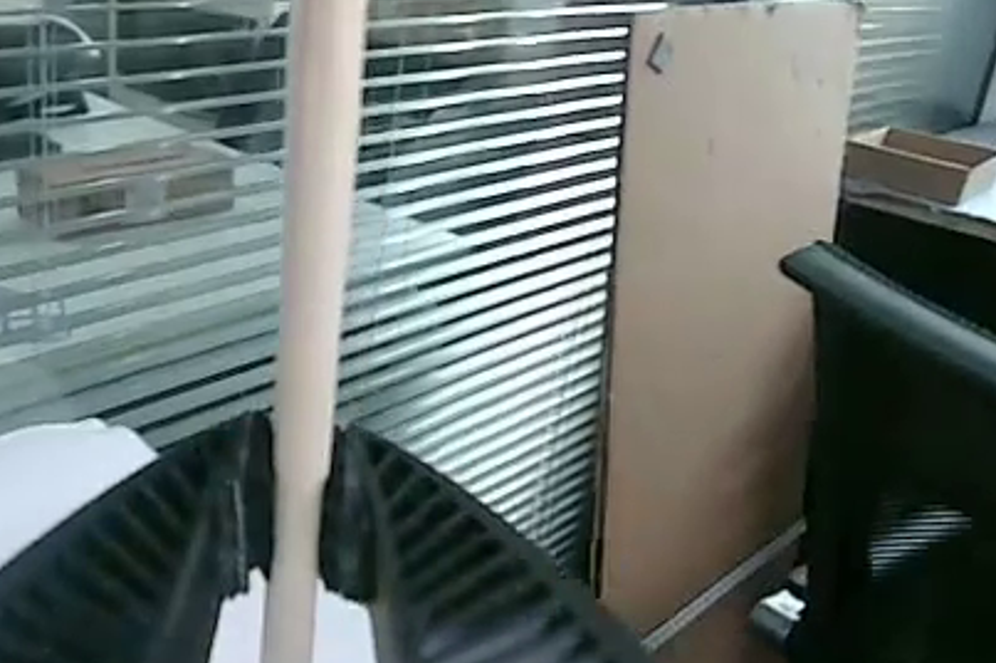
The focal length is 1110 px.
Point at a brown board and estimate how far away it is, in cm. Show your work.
Pixel: (740, 87)
Endpoints: (688, 602), (748, 4)
Size in pixels = √((748 - 688)² + (602 - 4)²) = 601 px
Actual size ≈ 66.1 cm
Distance from the camera = focal length · actual size / size in pixels = 1110 · 66.1 / 601 = 122.1 cm
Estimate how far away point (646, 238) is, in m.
1.083
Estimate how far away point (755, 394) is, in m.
1.275
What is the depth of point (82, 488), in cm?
66.6
